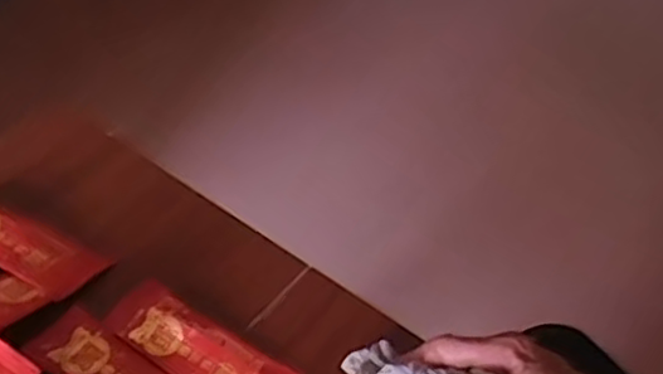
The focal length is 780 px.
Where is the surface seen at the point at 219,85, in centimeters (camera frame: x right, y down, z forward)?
(-28.6, -26.0, 209.5)

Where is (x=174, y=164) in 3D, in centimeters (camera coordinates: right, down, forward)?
(-43.5, -5.8, 224.2)

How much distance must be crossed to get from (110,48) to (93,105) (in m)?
0.15

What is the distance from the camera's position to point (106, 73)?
1.98 meters

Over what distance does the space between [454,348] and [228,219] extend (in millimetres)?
220

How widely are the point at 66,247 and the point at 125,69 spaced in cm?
149.6

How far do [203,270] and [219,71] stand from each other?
154.7 centimetres

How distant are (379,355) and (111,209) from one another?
238 mm

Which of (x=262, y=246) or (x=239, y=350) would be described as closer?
(x=239, y=350)

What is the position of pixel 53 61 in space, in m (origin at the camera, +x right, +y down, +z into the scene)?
(-0.628, -0.281, 1.871)

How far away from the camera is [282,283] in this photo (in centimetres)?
56.9

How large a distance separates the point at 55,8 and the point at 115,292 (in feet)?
4.76

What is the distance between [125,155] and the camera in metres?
0.65

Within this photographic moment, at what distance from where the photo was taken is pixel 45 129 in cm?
67.3

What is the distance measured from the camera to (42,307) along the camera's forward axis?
543mm

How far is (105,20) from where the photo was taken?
1.91 meters

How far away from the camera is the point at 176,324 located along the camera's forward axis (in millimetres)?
530

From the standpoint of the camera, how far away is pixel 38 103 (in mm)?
1849

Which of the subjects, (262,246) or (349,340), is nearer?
(349,340)

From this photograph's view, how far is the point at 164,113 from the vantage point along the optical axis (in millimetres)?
2113
